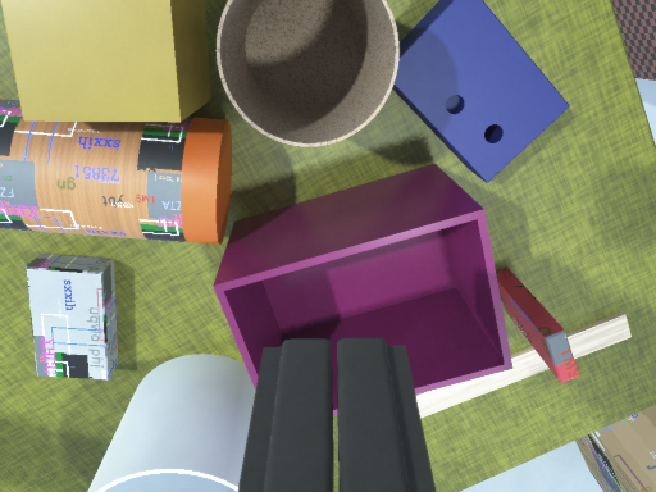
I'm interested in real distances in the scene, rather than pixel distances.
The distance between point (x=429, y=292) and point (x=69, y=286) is 0.200 m.
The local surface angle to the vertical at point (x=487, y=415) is 90 deg.
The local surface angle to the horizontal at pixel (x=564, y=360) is 0 deg.
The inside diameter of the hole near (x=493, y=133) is 0.009 m.
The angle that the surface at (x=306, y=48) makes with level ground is 0 deg.
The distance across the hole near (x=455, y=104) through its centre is 0.009 m.
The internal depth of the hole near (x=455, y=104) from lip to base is 0.007 m.
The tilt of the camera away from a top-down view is 22 deg.
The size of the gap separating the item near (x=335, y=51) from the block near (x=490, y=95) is 0.006 m.
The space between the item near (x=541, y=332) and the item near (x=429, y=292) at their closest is 0.019 m.
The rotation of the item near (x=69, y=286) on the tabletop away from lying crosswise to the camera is 84 deg.
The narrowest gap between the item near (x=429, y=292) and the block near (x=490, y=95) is 0.011 m.
